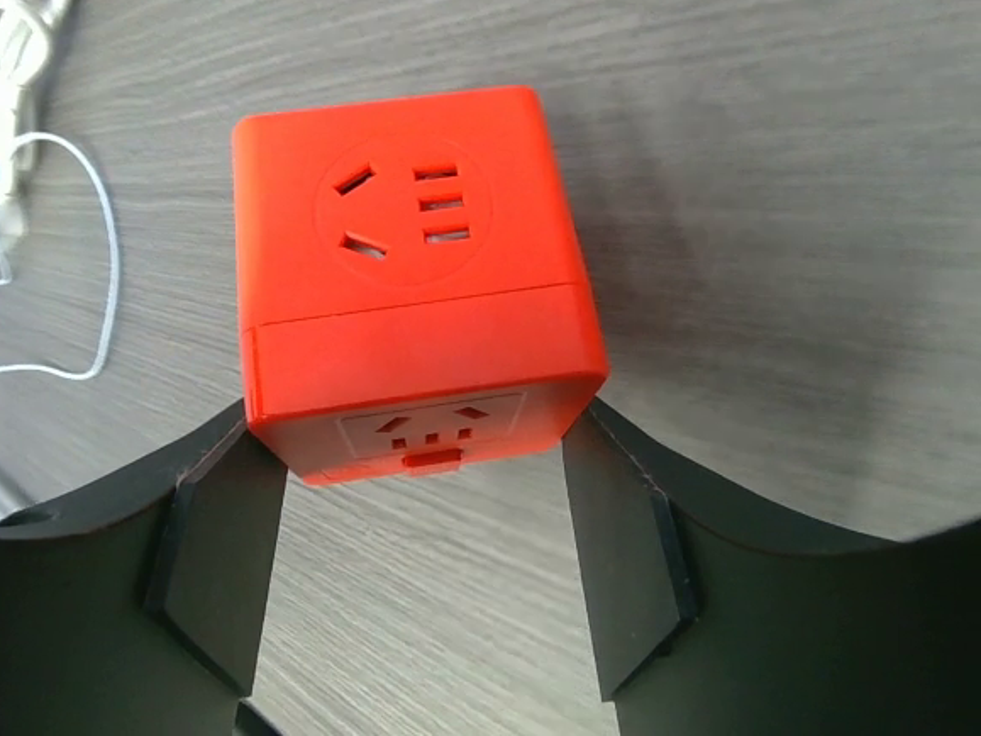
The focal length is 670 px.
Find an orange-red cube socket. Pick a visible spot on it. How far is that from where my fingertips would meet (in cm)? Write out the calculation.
Where the fingertips would meet: pixel (428, 408), depth: about 14.9 cm
Orange-red cube socket: pixel (407, 278), depth: about 10.9 cm
Ahead = object depth - fingertip depth = 10.9 - 14.9 = -4.0 cm
Right of the fingertips: about -0.3 cm
Down from the fingertips: about -2.6 cm
Distance = sqrt(ahead^2 + right^2 + down^2) = sqrt((-4.0)^2 + (-0.3)^2 + (-2.6)^2) = 4.8 cm
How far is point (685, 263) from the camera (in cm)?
14.6
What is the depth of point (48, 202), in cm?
39.8
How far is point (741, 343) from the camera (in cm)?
13.9
